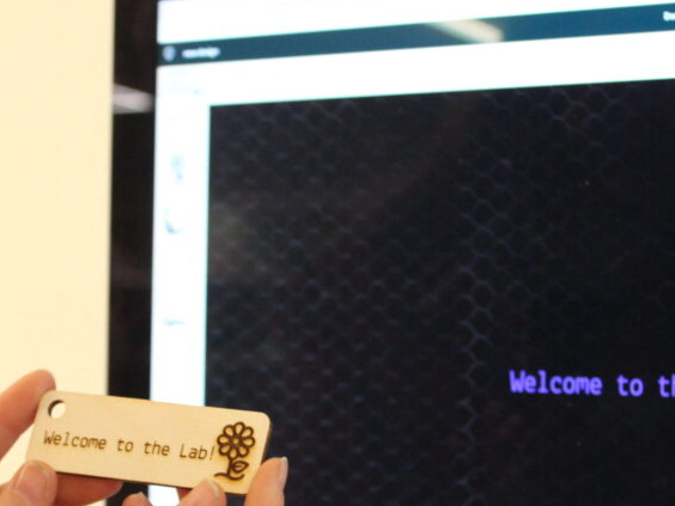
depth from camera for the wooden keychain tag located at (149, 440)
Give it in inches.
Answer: 16.8 inches.
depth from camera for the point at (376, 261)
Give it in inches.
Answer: 18.3 inches.
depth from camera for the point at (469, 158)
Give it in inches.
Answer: 17.9 inches.
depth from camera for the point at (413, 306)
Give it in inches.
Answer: 18.1 inches.
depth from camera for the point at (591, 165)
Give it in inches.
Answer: 17.3 inches.
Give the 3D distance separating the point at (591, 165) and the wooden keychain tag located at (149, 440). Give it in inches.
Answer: 6.5 inches.
